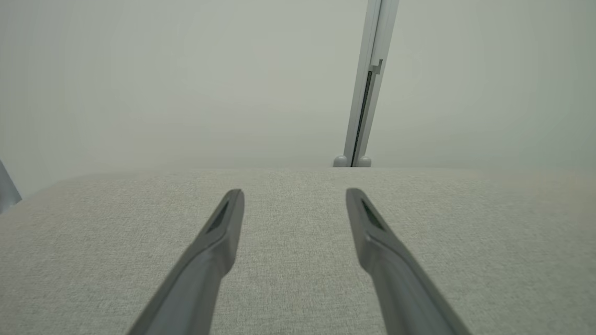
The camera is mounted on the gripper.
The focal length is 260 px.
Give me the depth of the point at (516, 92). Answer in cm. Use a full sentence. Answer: From the lens, the point at (516, 92) is about 70 cm away.
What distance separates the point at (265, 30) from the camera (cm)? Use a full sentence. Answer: In this image, the depth of the point at (265, 30) is roughly 60 cm.
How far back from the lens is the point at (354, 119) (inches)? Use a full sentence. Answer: Looking through the camera, the point at (354, 119) is about 28 in away.
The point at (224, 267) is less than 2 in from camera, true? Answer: no
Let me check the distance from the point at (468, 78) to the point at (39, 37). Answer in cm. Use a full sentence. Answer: The point at (39, 37) lies at a distance from the point at (468, 78) of about 106 cm.
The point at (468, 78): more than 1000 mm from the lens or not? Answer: no
